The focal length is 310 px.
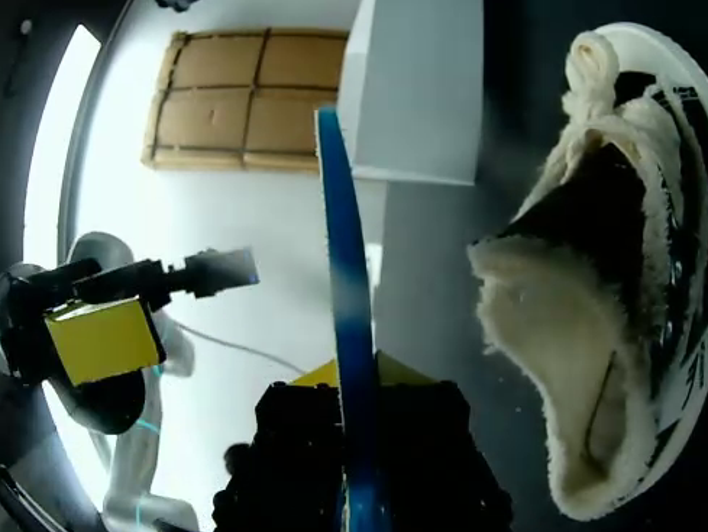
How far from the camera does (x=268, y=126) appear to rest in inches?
52.25

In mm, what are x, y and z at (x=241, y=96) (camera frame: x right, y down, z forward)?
(-573, -831, 1287)

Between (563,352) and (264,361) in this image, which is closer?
(563,352)

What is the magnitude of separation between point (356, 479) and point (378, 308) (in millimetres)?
662

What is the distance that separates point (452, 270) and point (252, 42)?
1.621 m

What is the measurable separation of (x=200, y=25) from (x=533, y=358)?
6.972ft

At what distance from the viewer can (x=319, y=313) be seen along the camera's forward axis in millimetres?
1602

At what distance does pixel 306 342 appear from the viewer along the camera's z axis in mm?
1616

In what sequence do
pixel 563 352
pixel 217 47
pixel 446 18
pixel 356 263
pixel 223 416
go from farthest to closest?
pixel 223 416, pixel 217 47, pixel 446 18, pixel 563 352, pixel 356 263

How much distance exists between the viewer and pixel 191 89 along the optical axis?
1241 mm

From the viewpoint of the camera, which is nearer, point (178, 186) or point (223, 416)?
point (178, 186)

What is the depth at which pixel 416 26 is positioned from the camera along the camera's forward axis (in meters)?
0.261

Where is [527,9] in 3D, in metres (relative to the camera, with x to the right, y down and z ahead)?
(0.170, -0.250, 0.184)

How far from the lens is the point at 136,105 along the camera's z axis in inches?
50.08

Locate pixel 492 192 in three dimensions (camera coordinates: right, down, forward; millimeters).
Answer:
(142, -74, 286)

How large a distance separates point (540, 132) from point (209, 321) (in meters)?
1.659

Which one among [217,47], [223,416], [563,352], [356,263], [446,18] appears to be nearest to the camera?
[356,263]

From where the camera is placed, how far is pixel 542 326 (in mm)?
113

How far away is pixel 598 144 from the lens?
7.9 cm

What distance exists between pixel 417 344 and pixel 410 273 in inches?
4.94

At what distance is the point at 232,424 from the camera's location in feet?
5.243

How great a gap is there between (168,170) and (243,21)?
981 millimetres

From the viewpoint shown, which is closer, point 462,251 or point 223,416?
point 462,251
